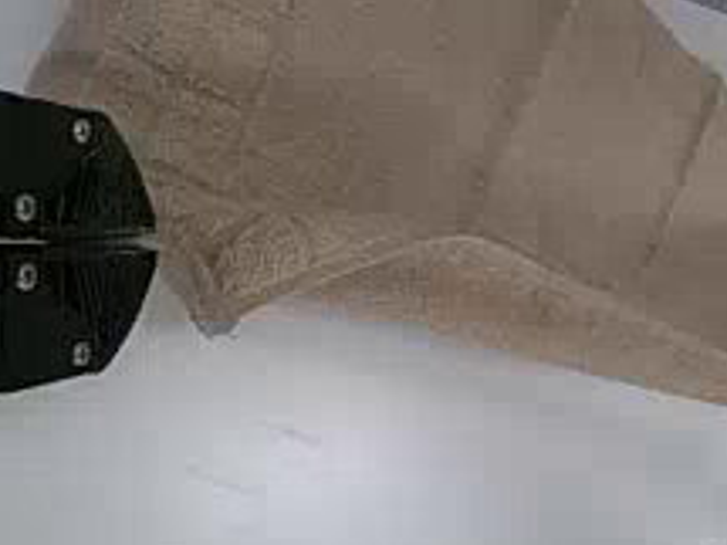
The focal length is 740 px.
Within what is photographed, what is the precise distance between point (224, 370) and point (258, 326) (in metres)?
0.024

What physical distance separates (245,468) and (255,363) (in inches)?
2.05

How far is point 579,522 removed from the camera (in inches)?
23.54

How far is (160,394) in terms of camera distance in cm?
30.8

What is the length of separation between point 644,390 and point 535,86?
0.314 metres

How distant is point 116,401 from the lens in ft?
0.969

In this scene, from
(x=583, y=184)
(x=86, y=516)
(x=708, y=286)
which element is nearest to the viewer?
(x=86, y=516)

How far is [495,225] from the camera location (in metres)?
0.420

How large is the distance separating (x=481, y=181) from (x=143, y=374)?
0.663 feet

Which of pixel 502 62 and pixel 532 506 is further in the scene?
pixel 532 506

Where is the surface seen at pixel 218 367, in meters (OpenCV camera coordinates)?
(-0.062, 0.040, 0.322)

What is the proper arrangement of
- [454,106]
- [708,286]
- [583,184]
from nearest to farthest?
[454,106] < [583,184] < [708,286]

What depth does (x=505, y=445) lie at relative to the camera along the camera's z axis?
487 millimetres

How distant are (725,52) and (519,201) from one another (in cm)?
21.9

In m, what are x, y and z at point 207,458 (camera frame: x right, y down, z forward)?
(-0.068, 0.082, 0.332)

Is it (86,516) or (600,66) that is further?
(600,66)

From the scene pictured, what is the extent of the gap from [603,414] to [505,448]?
12.2 centimetres

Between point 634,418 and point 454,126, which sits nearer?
point 454,126

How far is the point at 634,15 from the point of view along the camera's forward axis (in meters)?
0.433

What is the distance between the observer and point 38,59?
0.798ft

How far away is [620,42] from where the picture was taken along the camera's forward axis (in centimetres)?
43.4

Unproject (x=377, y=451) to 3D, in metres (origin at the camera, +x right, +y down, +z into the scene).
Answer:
(0.008, 0.097, 0.405)

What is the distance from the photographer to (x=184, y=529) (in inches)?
13.17
